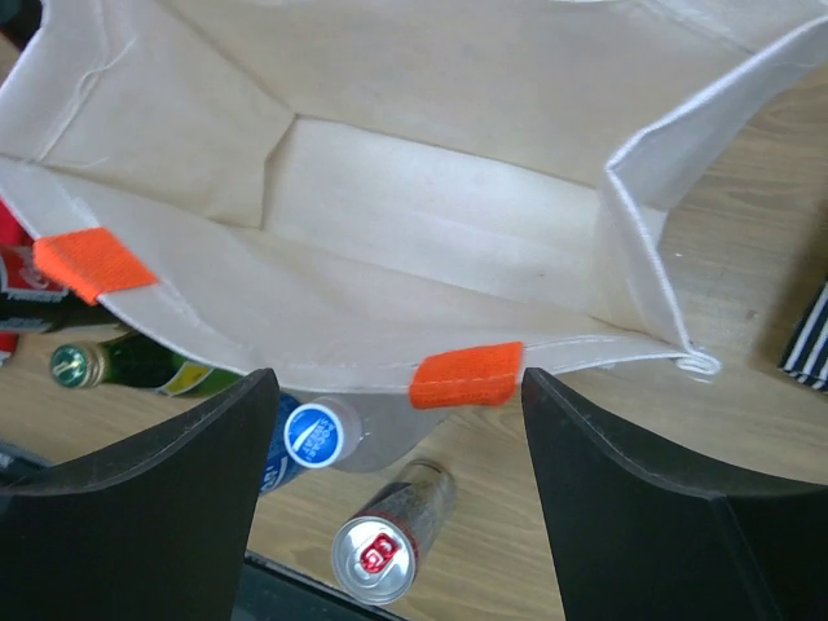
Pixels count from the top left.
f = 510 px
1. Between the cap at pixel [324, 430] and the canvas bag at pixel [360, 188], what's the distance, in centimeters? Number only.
27.2
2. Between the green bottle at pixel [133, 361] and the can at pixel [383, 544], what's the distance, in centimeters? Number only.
19.3
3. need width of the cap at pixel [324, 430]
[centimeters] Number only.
3.5
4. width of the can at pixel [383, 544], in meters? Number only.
0.046
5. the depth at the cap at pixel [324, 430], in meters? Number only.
0.226
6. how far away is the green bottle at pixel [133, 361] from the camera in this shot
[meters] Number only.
0.320
